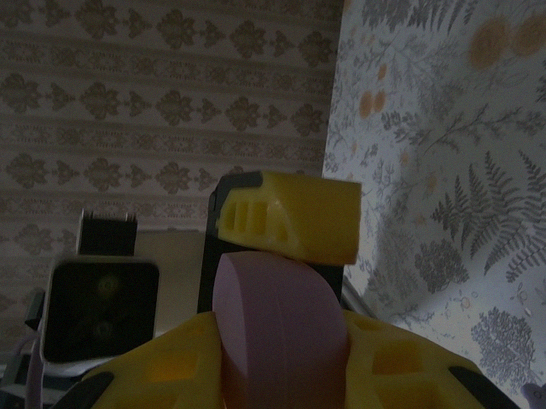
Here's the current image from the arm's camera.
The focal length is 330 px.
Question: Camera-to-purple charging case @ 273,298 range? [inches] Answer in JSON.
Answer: {"result_in": 3.0}

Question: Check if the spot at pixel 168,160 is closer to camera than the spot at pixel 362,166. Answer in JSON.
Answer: {"result": false}

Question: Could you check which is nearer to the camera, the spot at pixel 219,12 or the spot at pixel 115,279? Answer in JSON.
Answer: {"result": "spot at pixel 115,279"}

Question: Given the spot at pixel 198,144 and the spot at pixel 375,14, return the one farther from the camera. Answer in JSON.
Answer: {"result": "spot at pixel 198,144"}

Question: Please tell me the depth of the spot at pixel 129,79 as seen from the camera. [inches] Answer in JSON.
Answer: {"result_in": 24.5}

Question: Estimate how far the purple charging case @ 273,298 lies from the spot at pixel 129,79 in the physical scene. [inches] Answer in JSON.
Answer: {"result_in": 26.2}

